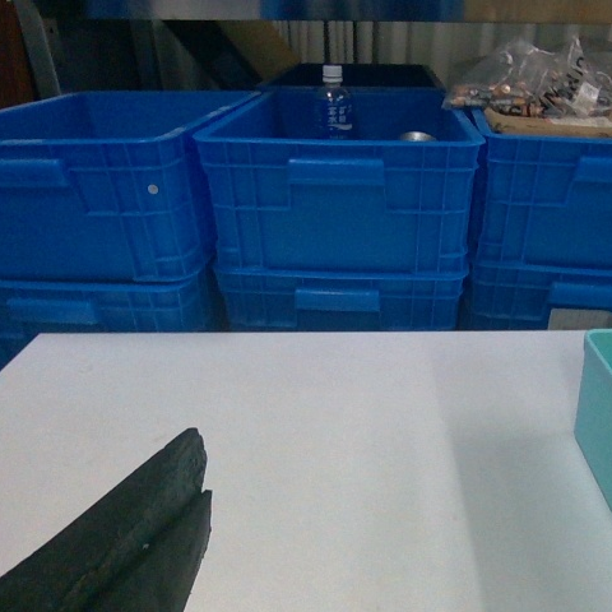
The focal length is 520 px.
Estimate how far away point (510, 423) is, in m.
0.471
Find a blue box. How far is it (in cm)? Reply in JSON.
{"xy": [372, 203], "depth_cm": 57.8}
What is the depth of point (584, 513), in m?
0.385
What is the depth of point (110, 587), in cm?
7.5
